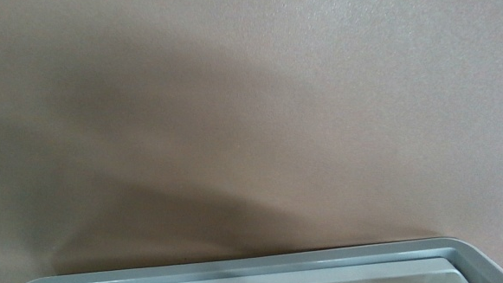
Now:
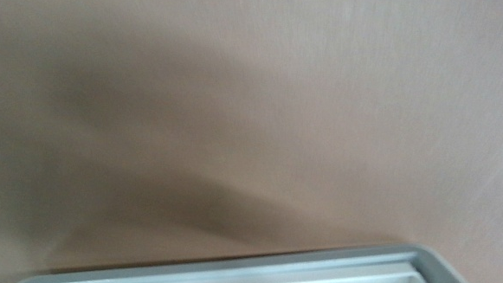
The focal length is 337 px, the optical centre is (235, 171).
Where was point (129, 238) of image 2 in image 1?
[135, 236]
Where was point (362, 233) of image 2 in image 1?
[387, 227]
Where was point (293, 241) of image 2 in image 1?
[311, 238]
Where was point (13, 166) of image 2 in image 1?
[12, 162]
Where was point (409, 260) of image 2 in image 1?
[446, 257]
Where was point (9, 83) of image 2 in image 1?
[4, 74]
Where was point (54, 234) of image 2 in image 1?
[58, 234]
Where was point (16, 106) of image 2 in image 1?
[11, 99]
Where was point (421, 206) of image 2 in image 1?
[454, 196]
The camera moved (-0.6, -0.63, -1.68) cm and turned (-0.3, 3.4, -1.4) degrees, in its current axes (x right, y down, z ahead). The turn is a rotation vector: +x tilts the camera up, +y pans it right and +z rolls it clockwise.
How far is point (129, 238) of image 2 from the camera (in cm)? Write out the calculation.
Match in image 1: (135, 236)
Lens distortion: small
Corrected for the turn = (135, 236) rotated by (0.3, -3.4, 1.4) degrees = (111, 233)
Parallax in x = 111 - 129 = -18 px
Pixels from centre = 111 - 235 = -124 px
Depth = (focal length * move right - pixels from centre * move ahead) / parallax = (337 * (-0.6) - (-124) * (-1.68)) / (-18) = (-202.2 - 208.32) / (-18) = -410.52 / (-18) = 22.8 cm
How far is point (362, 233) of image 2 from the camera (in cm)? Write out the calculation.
Match in image 1: (387, 227)
Lens distortion: small
Corrected for the turn = (387, 227) rotated by (0.3, -3.4, 1.4) degrees = (362, 227)
Parallax in y = 227 - 233 = -6 px, too small to triangulate
Depth ≈ 22.5 cm
